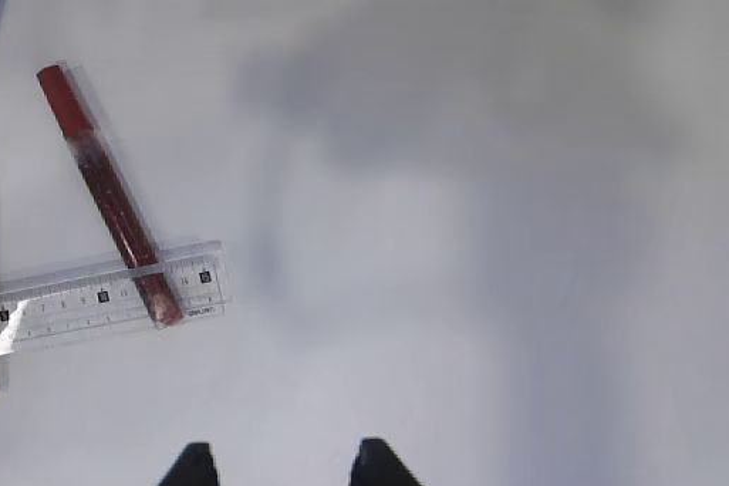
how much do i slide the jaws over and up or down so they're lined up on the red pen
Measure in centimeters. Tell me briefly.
Adjust 8.2 centimetres to the left and 0.6 centimetres up.
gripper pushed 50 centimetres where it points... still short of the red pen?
nope
